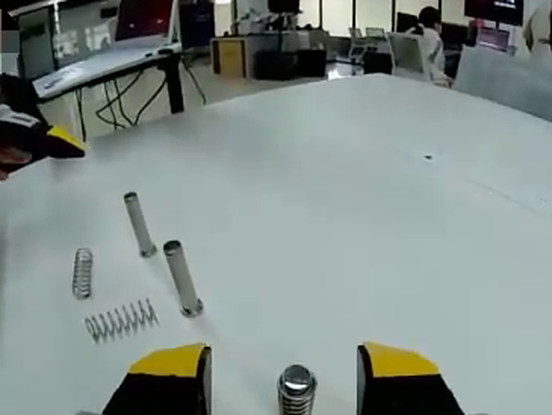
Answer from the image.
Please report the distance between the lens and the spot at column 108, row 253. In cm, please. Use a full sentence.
Seen from the camera, the spot at column 108, row 253 lies at a depth of 26.7 centimetres.
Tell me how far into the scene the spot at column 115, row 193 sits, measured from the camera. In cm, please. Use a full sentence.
In this image, the depth of the spot at column 115, row 193 is roughly 36.7 centimetres.
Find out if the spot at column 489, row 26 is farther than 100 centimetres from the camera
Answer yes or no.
Yes
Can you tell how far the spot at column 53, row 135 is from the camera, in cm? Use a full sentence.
Relative to the camera, the spot at column 53, row 135 sits at a depth of 25.6 centimetres.
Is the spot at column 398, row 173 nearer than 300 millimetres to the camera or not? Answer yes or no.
No
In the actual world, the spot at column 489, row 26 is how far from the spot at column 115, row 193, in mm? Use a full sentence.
Going straight from the spot at column 489, row 26 to the spot at column 115, row 193 covers 3508 millimetres.
